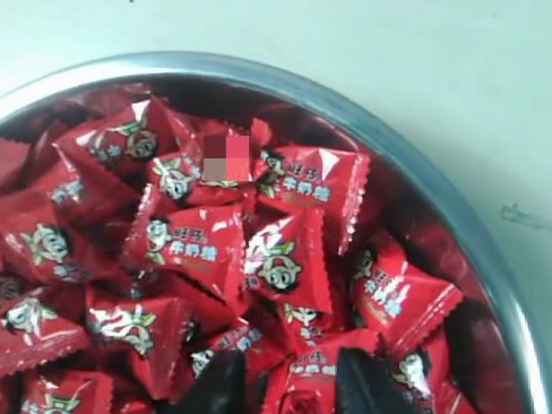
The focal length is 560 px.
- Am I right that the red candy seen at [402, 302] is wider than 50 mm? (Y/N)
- N.
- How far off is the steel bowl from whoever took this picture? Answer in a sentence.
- The estimated depth of the steel bowl from the camera is 150 mm.
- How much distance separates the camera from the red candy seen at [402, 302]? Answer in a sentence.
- The distance between the lens and the red candy seen at [402, 302] is 164 mm.
